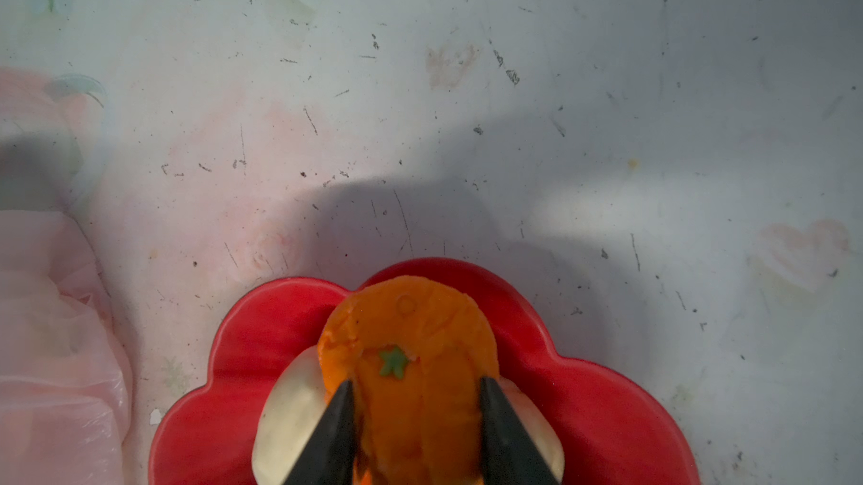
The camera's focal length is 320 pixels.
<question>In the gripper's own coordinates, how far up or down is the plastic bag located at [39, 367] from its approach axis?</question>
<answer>The up/down move of the end effector in its own frame that lines it up with the plastic bag located at [39, 367] is 2.5in down.</answer>
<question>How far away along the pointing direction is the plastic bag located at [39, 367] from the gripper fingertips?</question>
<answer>Measured along the approach axis, the fingertips are short of the plastic bag located at [39, 367] by 2.5in.</answer>
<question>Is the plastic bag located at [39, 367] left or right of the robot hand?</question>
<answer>To bring the tool in line with the plastic bag located at [39, 367], nudge it left.</answer>
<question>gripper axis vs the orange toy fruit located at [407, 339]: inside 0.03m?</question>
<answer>Yes.</answer>
